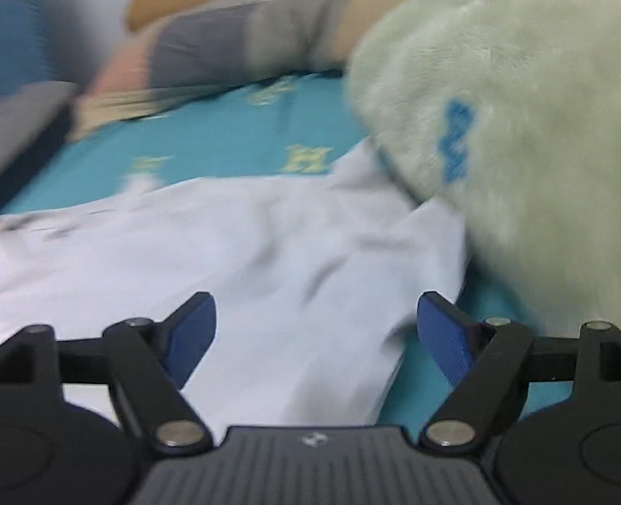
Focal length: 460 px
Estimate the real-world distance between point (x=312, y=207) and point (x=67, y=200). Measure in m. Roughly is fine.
0.30 metres
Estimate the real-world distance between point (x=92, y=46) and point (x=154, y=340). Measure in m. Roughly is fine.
1.25 metres
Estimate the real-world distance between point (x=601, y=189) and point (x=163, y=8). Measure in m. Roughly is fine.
0.91 metres
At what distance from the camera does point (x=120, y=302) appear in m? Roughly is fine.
Estimated at 0.30 metres.
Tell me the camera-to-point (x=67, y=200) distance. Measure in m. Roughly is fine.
0.46 metres from the camera.
